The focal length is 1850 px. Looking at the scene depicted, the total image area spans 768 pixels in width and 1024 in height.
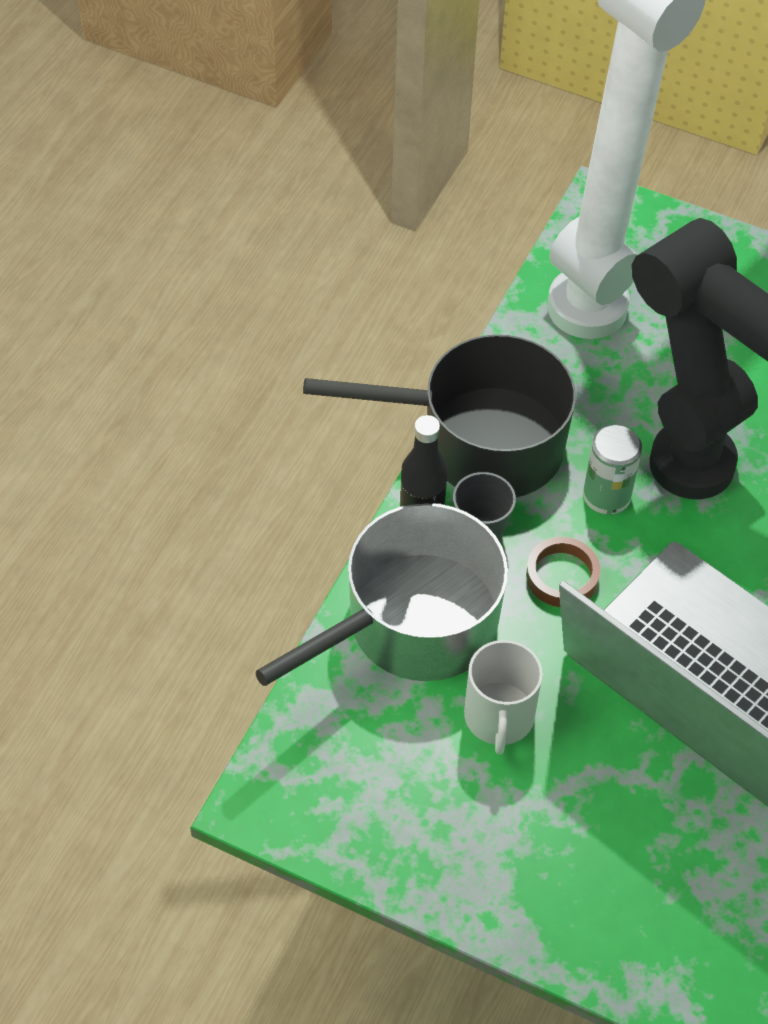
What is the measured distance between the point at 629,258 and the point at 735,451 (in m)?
0.310

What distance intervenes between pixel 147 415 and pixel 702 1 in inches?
59.90

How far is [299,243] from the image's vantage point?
370.5cm

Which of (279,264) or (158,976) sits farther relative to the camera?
(279,264)

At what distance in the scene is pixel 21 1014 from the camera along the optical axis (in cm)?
279.6

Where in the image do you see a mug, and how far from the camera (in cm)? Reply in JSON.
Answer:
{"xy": [502, 683], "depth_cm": 235.6}

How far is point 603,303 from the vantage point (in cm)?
263.0

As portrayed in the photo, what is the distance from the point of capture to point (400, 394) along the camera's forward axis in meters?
2.473

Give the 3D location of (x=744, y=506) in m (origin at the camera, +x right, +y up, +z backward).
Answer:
(0.493, 0.008, -2.525)

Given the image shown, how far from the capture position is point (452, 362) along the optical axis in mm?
2548

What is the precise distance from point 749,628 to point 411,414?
46.95 inches

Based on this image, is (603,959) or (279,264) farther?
(279,264)

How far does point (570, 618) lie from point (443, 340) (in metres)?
1.393

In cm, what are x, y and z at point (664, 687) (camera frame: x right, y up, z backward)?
(33.5, -20.9, -220.2)

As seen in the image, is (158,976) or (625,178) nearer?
(625,178)

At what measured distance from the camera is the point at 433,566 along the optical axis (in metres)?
2.455

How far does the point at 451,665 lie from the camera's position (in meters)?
2.336

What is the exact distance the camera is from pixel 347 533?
130.22 inches
